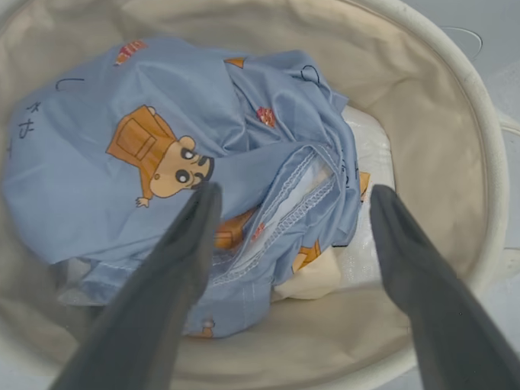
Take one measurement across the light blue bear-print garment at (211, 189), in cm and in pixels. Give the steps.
Physical size ≈ 19.7 cm
Opposite edges: (4, 167), (359, 205)
Apparent size = √((359 − 4)² + (205 − 167)²) = 357 px
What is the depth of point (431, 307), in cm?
7.3
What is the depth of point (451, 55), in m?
0.234
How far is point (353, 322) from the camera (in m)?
0.237
